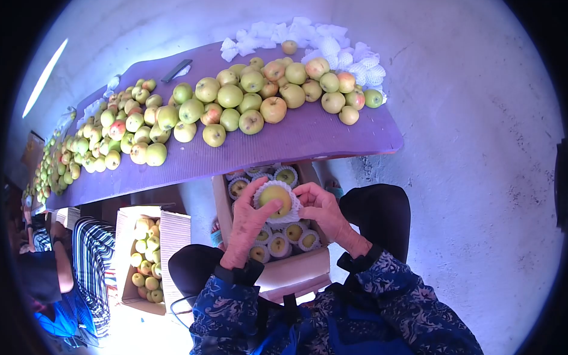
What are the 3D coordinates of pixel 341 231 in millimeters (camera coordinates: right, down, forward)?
(100, 95, 304)

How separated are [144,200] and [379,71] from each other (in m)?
1.28

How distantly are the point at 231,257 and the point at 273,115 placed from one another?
0.35 m

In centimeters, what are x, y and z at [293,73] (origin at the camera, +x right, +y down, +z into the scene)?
(2.5, -29.0, 46.0)

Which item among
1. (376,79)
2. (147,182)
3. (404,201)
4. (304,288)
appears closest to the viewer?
(404,201)

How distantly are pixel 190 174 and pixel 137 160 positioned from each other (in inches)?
7.23

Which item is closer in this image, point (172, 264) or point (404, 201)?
point (172, 264)

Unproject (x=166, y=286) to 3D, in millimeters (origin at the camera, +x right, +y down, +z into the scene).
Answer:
(-400, 363, 450)

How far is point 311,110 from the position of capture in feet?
1.70

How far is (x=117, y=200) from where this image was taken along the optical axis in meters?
0.72

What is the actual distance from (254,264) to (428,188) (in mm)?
506

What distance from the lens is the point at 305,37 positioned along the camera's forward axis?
668 millimetres

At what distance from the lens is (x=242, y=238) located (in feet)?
0.96

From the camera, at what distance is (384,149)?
47.8cm

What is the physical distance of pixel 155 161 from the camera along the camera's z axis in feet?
1.37

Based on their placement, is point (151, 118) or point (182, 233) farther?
point (182, 233)

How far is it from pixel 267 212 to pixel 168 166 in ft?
1.08

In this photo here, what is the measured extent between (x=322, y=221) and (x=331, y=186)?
0.59 m

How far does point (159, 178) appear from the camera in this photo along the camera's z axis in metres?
0.43

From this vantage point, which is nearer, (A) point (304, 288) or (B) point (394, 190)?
(B) point (394, 190)

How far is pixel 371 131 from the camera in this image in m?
0.50

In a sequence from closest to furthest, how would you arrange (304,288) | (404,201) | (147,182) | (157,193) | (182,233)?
1. (404,201)
2. (147,182)
3. (182,233)
4. (304,288)
5. (157,193)

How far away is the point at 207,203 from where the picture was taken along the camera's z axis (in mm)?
852
